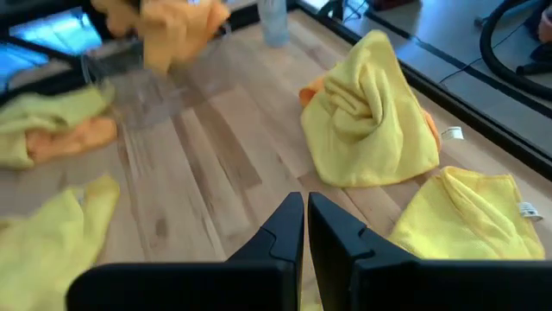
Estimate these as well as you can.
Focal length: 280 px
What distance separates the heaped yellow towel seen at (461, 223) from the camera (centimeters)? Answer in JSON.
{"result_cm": 31.3}
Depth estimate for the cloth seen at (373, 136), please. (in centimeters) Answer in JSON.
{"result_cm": 36.4}
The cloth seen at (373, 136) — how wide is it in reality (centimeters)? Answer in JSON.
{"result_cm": 17.1}
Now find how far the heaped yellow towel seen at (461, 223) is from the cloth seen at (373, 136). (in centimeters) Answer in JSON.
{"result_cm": 14.0}
